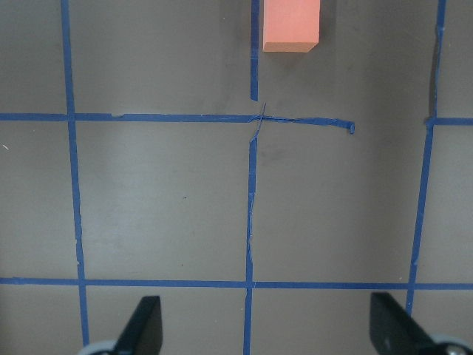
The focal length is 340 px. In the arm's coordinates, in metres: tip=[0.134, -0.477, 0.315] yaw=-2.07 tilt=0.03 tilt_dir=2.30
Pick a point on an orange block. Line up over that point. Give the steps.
Orange block: pixel (291, 21)
Spot straight below the gripper: (249, 191)
Offset right in the picture ≈ 0.047 m
Offset up in the picture ≈ 0.202 m
Picture right, in the arm's axes = (cos(yaw), sin(yaw)) = (cos(-2.07), sin(-2.07)) = (-0.479, -0.878)
Picture up, in the arm's axes = (-sin(yaw), cos(yaw)) = (0.878, -0.479)
Move = offset right × picture right + offset up × picture up = 0.047 × (-0.479, -0.878) + 0.202 × (0.878, -0.479) = (0.155, -0.138) m
New position = tip + move = (0.134, -0.477) + (0.155, -0.138) = (0.289, -0.615) m
Distance to move = √(0.155² + (-0.138)²) = 0.208 m
Lined up before the move (within 0.02 m)? 0.208 ≥ 0.02, so no
